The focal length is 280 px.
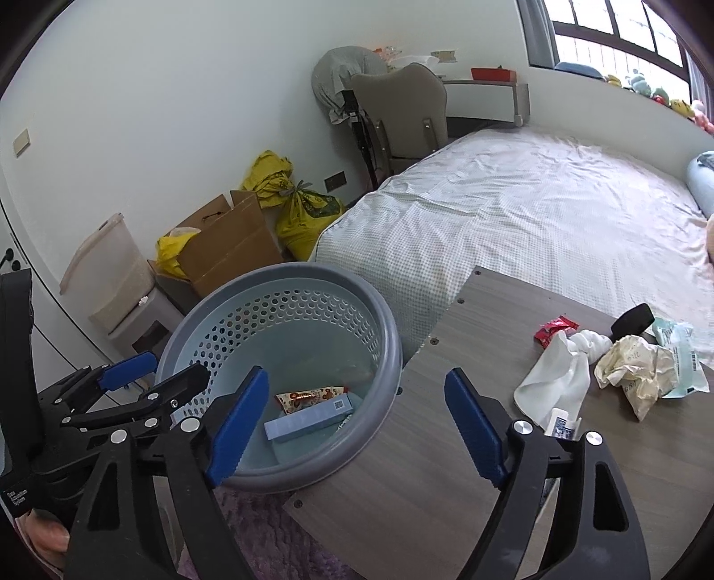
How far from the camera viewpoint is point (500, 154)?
79.2cm

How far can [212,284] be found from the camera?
942mm

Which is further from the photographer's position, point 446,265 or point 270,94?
point 270,94

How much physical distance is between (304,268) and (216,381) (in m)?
0.20

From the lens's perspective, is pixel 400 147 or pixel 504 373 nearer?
pixel 504 373

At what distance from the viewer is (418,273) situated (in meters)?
0.46

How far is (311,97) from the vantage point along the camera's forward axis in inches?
48.20

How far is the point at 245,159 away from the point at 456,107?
1.07 metres

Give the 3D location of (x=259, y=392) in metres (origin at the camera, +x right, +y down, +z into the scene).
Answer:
(-0.041, 0.039, 0.104)

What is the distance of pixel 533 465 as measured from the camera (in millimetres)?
54

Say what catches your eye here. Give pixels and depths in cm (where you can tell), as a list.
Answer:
- pale-green packet (682, 357)
- crumpled yellowish paper (633, 373)
- small white-and-blue box (561, 424): 14.2 cm
- bed (535, 214): 50.0 cm
- red wrapper (553, 327)
- purple shaggy rug (249, 527)

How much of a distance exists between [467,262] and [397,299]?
0.461ft

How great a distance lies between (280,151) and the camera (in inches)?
49.01

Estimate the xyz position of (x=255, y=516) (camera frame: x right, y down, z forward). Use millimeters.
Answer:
(-151, 324, 290)

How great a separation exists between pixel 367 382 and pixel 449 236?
1.025 feet

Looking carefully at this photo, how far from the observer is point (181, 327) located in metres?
0.28

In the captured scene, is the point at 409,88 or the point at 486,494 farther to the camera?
the point at 409,88

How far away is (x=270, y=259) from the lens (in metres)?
1.13
